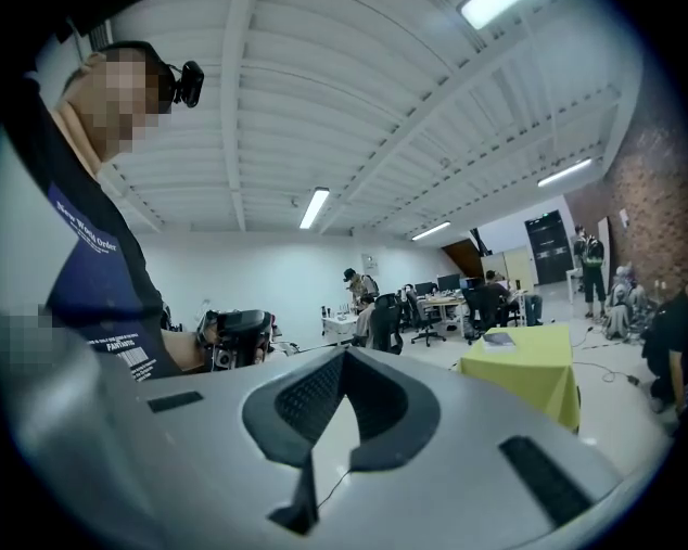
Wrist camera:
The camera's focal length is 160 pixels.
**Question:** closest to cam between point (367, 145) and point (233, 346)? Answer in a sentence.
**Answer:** The closer one is point (233, 346).

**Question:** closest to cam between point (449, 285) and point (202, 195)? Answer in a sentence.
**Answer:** The closer one is point (202, 195).

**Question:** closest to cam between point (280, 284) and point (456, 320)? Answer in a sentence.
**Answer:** The closer one is point (280, 284).

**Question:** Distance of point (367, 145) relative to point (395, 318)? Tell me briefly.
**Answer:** Somewhere around 2.21 m.

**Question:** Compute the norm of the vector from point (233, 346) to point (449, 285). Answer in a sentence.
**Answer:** My estimate is 4.33 m.

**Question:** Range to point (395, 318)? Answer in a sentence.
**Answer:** That's 2.05 m.

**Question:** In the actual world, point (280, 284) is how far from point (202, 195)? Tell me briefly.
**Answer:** 2.18 m

